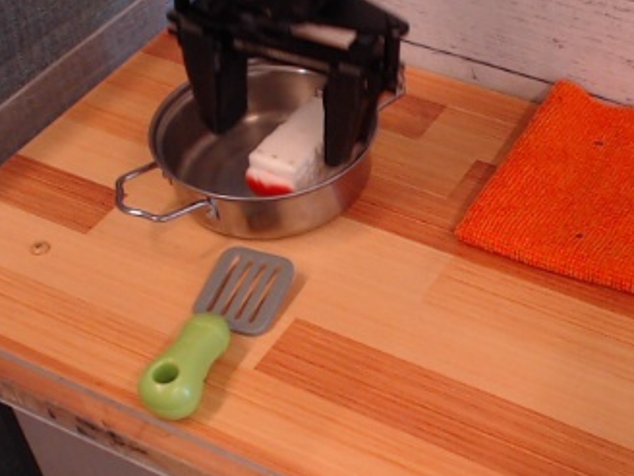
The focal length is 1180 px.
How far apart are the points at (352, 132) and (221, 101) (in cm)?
6.1
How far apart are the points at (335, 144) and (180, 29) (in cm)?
7.8
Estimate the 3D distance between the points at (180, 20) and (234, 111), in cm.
5.2
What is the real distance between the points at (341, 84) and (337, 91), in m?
0.004
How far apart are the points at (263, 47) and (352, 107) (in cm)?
4.5
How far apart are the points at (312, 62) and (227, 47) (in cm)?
3.7
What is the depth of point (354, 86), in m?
0.46
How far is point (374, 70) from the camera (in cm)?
46.1
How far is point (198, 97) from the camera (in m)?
0.49
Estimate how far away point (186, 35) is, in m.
0.47
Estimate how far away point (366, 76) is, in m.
0.46
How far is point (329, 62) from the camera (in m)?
0.47
